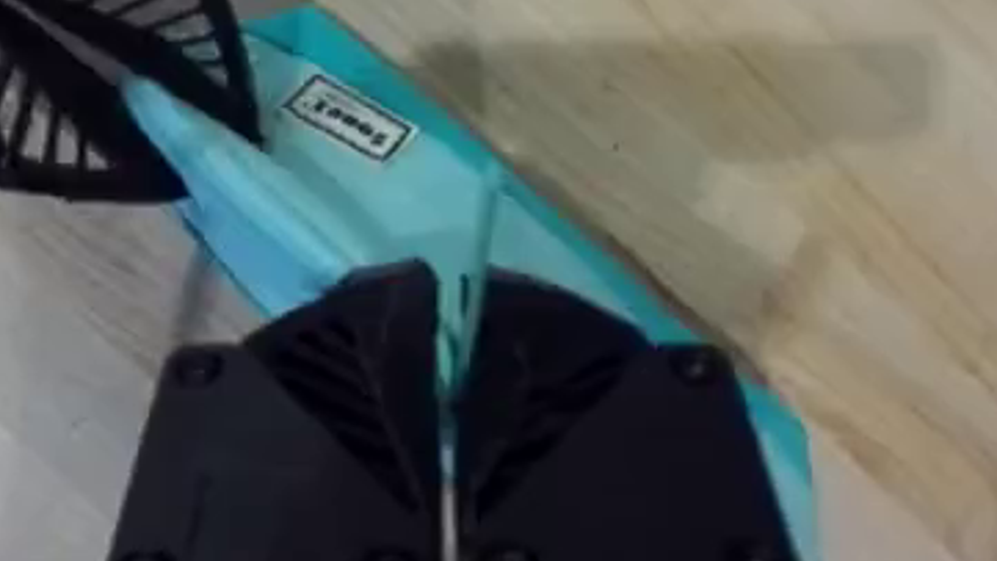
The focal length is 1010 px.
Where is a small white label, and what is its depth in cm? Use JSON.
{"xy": [330, 106], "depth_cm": 27.3}
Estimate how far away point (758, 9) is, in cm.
31.5
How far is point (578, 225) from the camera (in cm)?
32.2
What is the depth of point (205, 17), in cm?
24.4
